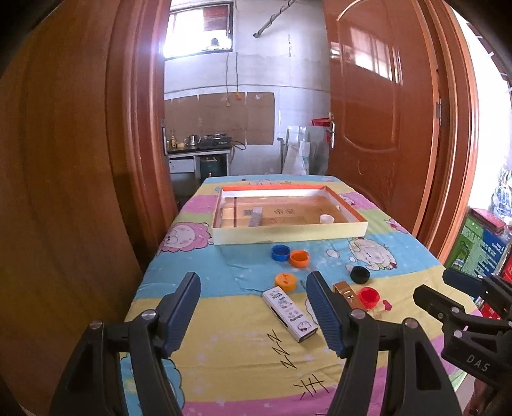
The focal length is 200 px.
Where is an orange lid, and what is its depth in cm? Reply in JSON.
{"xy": [287, 280], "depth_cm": 24.0}
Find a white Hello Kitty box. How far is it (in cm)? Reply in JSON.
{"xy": [301, 327], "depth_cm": 17.9}
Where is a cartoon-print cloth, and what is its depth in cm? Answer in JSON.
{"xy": [239, 363], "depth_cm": 15.1}
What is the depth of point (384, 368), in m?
0.124
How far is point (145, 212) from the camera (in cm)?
31.7
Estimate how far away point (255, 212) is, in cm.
39.6
